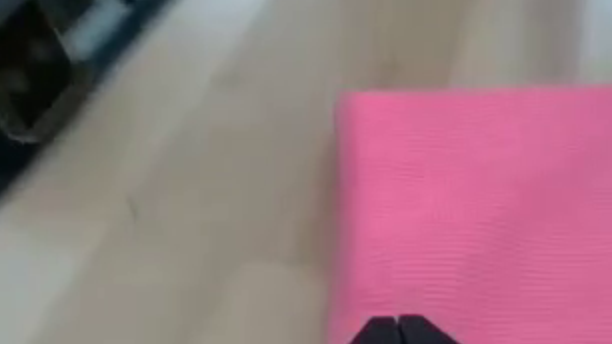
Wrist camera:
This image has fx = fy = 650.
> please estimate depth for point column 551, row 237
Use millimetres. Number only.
178
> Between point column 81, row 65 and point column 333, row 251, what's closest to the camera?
point column 333, row 251
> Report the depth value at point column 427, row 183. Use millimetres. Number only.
195
